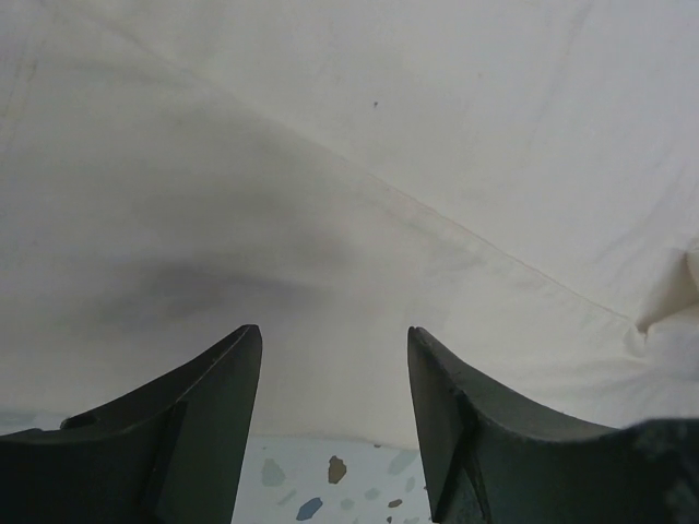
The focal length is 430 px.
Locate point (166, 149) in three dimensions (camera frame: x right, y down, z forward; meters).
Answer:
(-0.065, -0.040, 0.144)

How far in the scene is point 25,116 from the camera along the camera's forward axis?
0.409 feet

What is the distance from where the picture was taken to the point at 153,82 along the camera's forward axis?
0.136 meters

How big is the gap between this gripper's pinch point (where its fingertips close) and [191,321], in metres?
0.059

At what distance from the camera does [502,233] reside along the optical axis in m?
0.227

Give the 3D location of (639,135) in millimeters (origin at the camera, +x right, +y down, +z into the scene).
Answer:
(171, -79, 255)

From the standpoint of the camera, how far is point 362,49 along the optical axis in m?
0.163

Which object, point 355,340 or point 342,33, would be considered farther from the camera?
point 355,340

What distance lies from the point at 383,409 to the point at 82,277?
0.511 ft

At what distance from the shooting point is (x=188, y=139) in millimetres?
146

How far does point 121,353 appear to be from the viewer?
15.8 centimetres

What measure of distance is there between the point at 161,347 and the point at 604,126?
254 millimetres

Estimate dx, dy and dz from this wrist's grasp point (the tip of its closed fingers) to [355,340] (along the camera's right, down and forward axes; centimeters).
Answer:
(0.8, 1.1, 5.7)

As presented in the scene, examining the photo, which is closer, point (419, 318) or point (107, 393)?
point (107, 393)

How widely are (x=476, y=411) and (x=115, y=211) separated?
130mm

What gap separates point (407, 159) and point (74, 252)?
13.3 centimetres

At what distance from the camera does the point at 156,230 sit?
15.0 cm

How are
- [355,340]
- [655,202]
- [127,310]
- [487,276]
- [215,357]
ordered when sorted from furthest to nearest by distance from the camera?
[655,202] → [487,276] → [355,340] → [127,310] → [215,357]

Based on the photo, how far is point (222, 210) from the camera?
0.519 feet

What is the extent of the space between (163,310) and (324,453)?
0.115m

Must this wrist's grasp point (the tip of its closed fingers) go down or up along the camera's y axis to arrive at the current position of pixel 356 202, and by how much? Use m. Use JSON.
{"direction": "up", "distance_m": 0.051}

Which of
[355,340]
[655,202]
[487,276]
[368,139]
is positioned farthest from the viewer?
[655,202]

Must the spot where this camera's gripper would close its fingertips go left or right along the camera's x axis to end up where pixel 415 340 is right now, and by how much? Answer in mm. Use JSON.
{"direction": "right", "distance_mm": 26}

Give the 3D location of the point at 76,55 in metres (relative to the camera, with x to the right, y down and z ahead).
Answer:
(-0.083, -0.063, 0.125)

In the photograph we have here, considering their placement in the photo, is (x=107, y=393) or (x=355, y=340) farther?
(x=355, y=340)

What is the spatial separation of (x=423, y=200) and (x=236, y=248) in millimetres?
87

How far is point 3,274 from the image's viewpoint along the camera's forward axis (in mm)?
134
